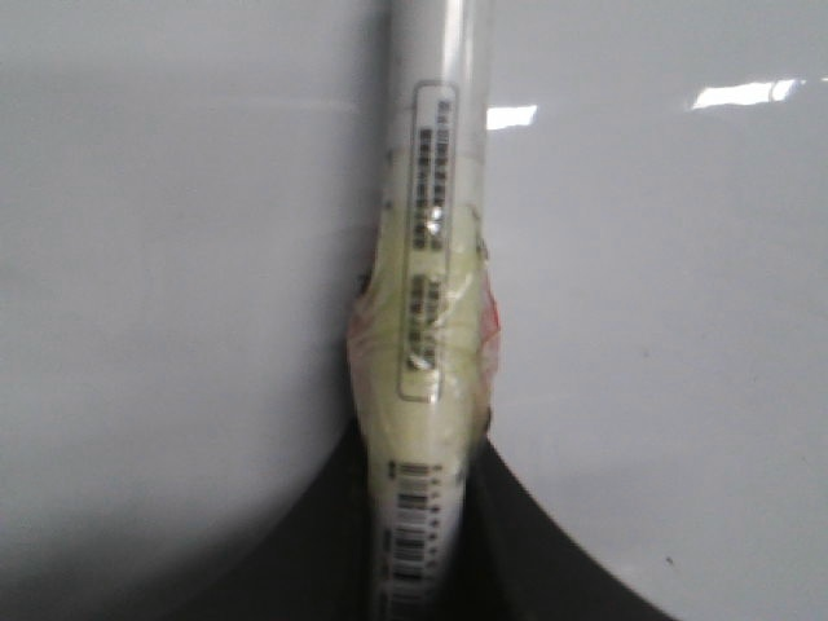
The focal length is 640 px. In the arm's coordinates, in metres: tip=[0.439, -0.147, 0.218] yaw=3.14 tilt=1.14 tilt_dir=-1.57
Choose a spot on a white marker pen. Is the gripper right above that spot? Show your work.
White marker pen: at (423, 322)
Going straight down, the gripper lands at: (412, 465)
Gap right in the picture ≈ 0.000 m
Gap up in the picture ≈ -0.001 m
Picture right, in the arm's axes = (cos(yaw), sin(yaw)) = (cos(3.14), sin(3.14)) = (-1.000, 0.002)
Picture up, in the arm's axes = (-sin(yaw), cos(yaw)) = (-0.002, -1.000)
Move = gap right × picture right + gap up × picture up = 0.000 × (-1.000, 0.002) + (-0.001) × (-0.002, -1.000) = (0.000, 0.001) m
Goal = tip + move = (0.439, -0.147) + (0.000, 0.001) = (0.439, -0.146) m
Distance to move = √(0.000² + 0.001²) = 0.001 m
Lined up (within 0.02 m)? 0.001 < 0.02, so yes
